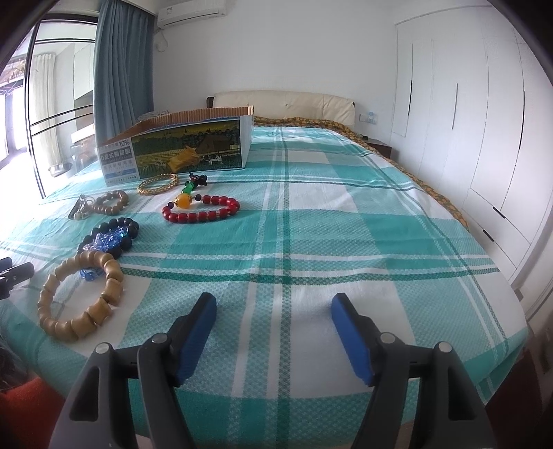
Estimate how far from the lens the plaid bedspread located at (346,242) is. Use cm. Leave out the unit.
17.3

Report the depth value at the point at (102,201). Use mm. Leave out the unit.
244

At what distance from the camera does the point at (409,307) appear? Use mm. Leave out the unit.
117

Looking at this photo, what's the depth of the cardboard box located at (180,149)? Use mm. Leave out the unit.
290

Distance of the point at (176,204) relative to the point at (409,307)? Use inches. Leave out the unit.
9.4

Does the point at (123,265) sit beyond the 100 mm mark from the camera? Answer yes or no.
Yes.

